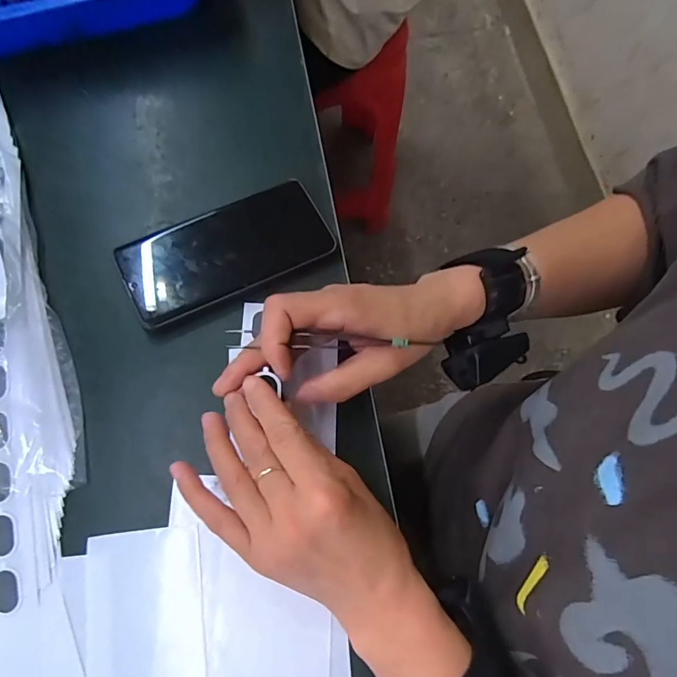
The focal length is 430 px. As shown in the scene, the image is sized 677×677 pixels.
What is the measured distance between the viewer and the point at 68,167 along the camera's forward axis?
0.369 meters

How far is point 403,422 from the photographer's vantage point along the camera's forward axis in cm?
51.9

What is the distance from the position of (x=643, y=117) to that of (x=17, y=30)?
4.054 feet

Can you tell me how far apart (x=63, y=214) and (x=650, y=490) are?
1.410 ft

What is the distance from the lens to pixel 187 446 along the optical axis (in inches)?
11.51

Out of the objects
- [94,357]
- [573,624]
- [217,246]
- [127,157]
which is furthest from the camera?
[127,157]

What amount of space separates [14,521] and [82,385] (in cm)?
10.0

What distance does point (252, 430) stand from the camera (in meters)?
0.238

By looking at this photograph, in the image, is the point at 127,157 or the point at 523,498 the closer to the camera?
the point at 523,498

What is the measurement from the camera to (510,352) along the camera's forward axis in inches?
13.24

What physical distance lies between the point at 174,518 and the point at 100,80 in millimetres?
391

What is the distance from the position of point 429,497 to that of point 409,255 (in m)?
0.878

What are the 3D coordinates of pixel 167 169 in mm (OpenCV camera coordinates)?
(-147, -139, 376)

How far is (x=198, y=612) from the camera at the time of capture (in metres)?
0.246

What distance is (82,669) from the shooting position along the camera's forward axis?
224 mm

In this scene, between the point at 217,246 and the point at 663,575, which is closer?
the point at 663,575

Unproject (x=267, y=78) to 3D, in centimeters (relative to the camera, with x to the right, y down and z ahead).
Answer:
(-6.9, -23.1, 42.8)

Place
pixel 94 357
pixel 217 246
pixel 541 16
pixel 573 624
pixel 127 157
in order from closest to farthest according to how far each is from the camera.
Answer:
pixel 573 624
pixel 94 357
pixel 217 246
pixel 127 157
pixel 541 16

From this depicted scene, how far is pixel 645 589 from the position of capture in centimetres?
19.3

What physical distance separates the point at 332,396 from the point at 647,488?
0.163 meters

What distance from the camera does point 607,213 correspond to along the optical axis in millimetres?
363

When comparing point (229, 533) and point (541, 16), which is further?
point (541, 16)

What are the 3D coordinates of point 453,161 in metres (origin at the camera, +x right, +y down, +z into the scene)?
(0.311, -0.481, 1.344)
